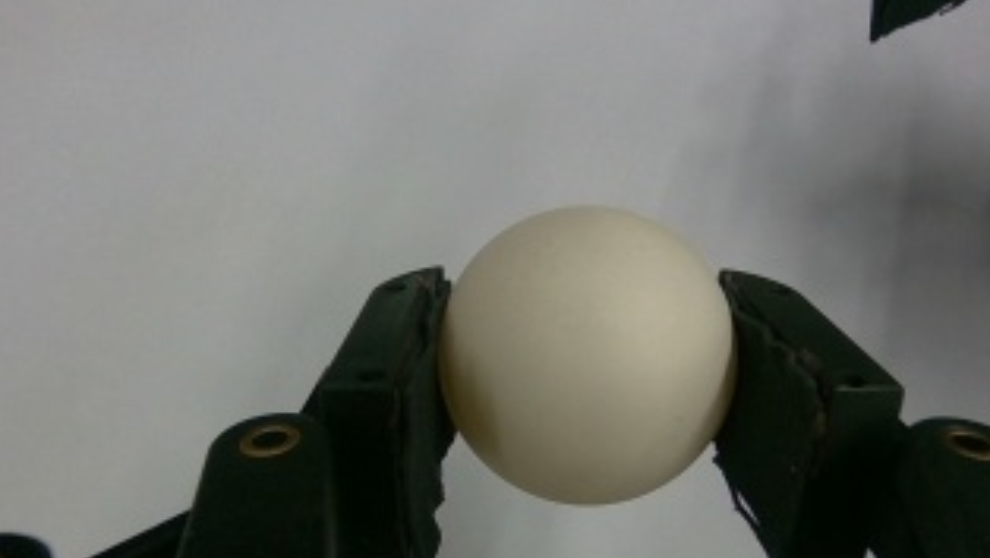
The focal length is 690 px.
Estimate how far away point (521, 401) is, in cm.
7.4
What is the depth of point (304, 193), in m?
0.255
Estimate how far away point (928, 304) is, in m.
0.239
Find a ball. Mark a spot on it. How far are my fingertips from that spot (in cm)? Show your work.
Where the fingertips would meet: at (575, 349), depth ≈ 11.4 cm
Ball: at (588, 332), depth ≈ 7.2 cm
Ahead = object depth − fingertip depth = 7.2 − 11.4 = -4.2 cm
Right of the fingertips ≈ -0.2 cm
Down from the fingertips ≈ -0.4 cm
Straight-line distance = √(ahead² + right² + down²) = √((-4.2)² + (-0.2)² + (-0.4)²) = 4.2 cm
